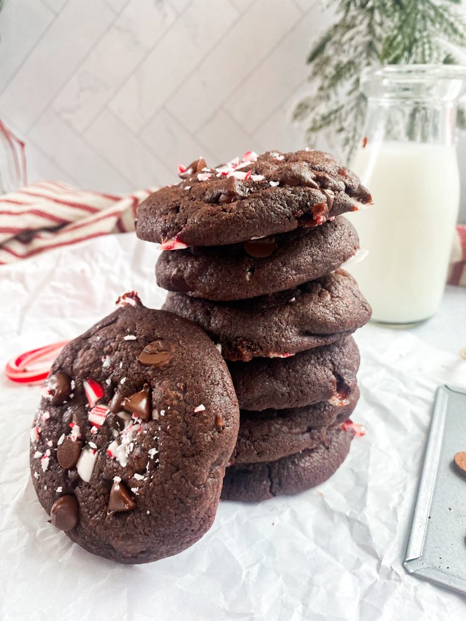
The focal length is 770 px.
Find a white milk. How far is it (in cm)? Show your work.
Position in the image: (406, 227)
Opposite edges: (399, 322), (411, 144)
Size in the image = √((411 − 399)² + (322 − 144)²) = 178 px
True size ≈ 8.0 cm
Depth = focal length × true size ÷ size in the image = 770 × 8.0 ÷ 178 = 34.6 cm
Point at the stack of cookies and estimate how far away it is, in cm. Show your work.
Position in the image: (270, 304)
Opposite edges: (243, 157), (305, 488)
Size in the image = √((305 − 243)² + (488 − 157)²) = 337 px
True size ≈ 10.6 cm
Depth = focal length × true size ÷ size in the image = 770 × 10.6 ÷ 337 = 24.2 cm
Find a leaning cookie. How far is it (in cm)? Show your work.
Position in the image: (135, 435)
Opposite edges: (116, 560), (153, 312)
Size in the image = √((153 − 116)² + (560 − 312)²) = 251 px
True size ≈ 7.4 cm
Depth = focal length × true size ÷ size in the image = 770 × 7.4 ÷ 251 = 22.7 cm
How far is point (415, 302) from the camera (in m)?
0.364
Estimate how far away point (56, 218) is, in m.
0.411
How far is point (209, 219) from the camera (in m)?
0.223
